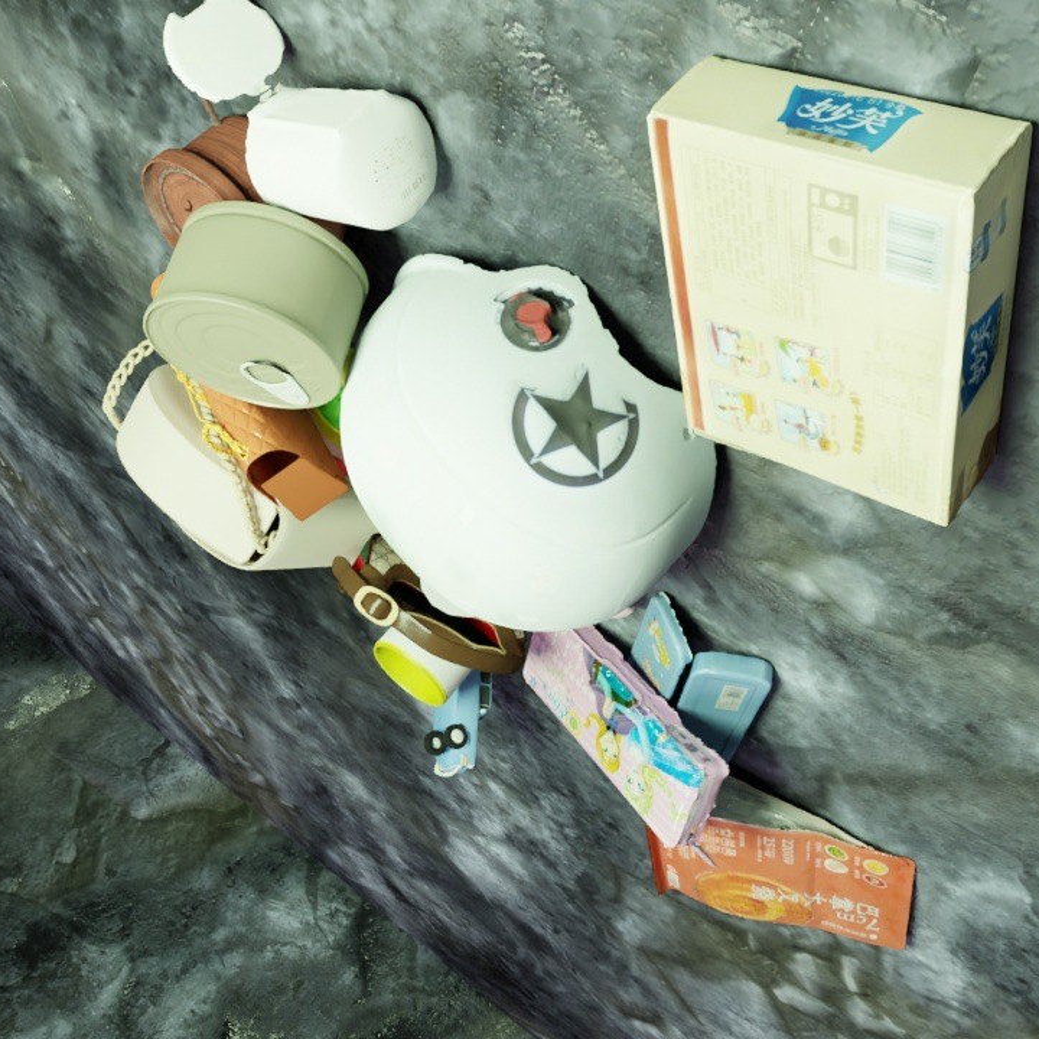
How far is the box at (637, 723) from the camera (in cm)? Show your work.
Opposite edges: (532, 633), (700, 831)
Physical span ≈ 21.2 cm
Apparent span = sqrt((700 - 532)^2 + (831 - 633)^2) = 260 px
Focal length ≈ 1320 px
Distance = focal length * physical span / apparent span = 1320 * 21.2 / 260 = 107.6 cm
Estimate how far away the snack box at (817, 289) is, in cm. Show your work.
Opposite edges: (841, 82), (841, 488)
Physical span ≈ 19.2 cm
Apparent span = 488 - 82 = 406 px
Distance = focal length * physical span / apparent span = 1320 * 19.2 / 406 = 62.4 cm
